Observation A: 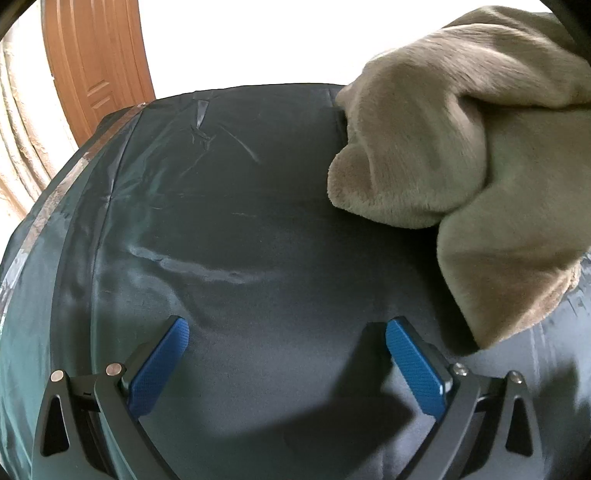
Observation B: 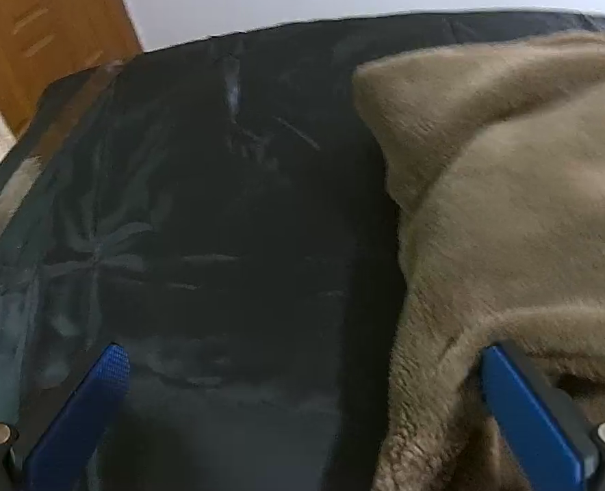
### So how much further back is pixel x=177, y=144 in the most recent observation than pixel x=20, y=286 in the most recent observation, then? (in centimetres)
I'd say 5.4 cm.

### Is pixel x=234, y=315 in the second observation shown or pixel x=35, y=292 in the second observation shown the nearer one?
Pixel x=234, y=315 in the second observation shown sits closer.

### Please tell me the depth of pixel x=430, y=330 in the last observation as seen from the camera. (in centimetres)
10.8 cm, roughly.

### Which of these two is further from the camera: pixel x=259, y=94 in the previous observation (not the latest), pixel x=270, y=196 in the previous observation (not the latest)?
Pixel x=259, y=94 in the previous observation (not the latest) is farther.

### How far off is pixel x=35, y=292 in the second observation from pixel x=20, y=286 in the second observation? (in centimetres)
About 1.6 cm apart.

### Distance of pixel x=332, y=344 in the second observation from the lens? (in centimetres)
14.8 cm or so.

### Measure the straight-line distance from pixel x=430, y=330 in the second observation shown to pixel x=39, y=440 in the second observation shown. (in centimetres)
Around 9.8 cm, point to point.

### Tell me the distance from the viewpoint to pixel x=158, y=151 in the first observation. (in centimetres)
It's roughly 21.3 cm from the lens.

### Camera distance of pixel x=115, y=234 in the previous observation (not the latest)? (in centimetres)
Approximately 14.2 cm.

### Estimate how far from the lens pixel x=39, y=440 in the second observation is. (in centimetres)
6.3 cm or so.

